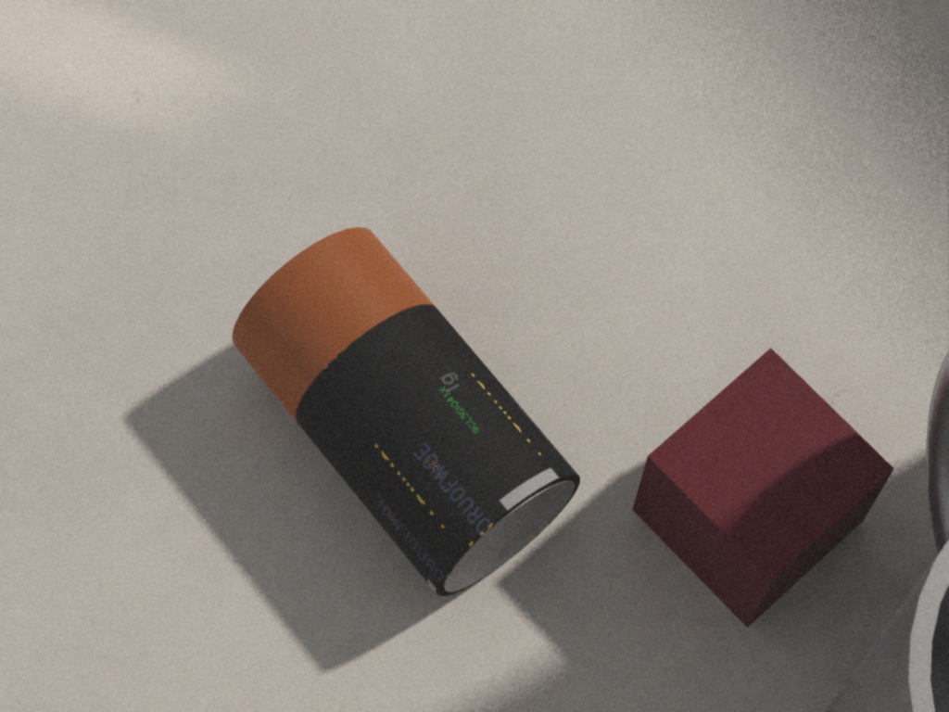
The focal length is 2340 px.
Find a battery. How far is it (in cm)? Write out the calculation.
Position in the image: (403, 409)
Edges: (283, 265), (520, 550)
Size in pixels = sqrt((520 - 283)^2 + (550 - 265)^2) = 371 px
Physical size: about 6.7 cm
Depth = focal length * physical size / size in pixels = 2340 * 6.7 / 371 = 42.3 cm
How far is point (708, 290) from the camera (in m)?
0.453
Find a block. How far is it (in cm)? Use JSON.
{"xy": [759, 486], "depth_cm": 40.6}
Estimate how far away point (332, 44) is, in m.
0.471
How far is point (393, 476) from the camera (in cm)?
40.8
